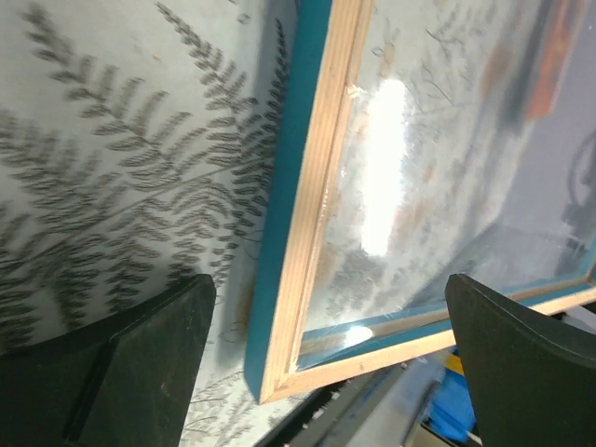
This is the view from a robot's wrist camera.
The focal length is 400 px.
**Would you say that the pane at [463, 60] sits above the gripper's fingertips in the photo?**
yes

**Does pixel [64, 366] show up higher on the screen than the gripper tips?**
no

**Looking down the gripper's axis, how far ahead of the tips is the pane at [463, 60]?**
19.3 centimeters

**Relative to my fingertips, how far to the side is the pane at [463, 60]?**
9.1 centimeters to the right

